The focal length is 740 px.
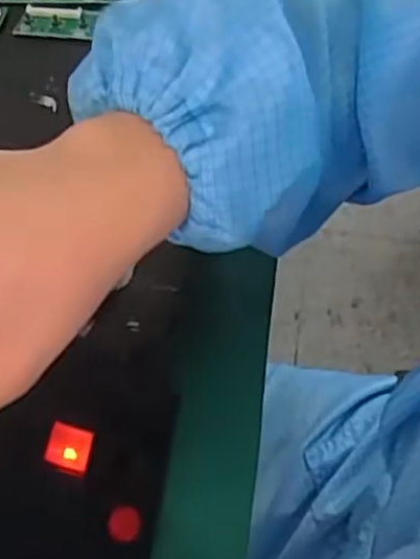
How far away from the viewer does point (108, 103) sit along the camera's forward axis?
0.284 metres

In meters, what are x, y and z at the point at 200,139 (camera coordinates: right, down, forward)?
(-0.004, -0.051, 0.263)

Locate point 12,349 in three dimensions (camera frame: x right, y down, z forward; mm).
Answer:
(-66, 23, 247)

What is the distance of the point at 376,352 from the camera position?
1277 millimetres

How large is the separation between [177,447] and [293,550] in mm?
191

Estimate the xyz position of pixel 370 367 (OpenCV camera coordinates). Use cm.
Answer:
(27.1, 14.5, 129.0)

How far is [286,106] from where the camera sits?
0.258 meters

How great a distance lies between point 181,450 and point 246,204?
0.536ft

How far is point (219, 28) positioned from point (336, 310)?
3.324 feet

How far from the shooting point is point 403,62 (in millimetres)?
298

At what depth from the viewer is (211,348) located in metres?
0.403

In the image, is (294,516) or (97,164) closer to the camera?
(97,164)

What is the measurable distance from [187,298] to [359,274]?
0.850 meters

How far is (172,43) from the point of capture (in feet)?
0.868

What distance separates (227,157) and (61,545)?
0.584 ft

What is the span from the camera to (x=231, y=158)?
257 mm

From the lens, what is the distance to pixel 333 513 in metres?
0.540

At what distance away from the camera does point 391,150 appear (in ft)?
1.134

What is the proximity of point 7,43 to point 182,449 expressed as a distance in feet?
0.999
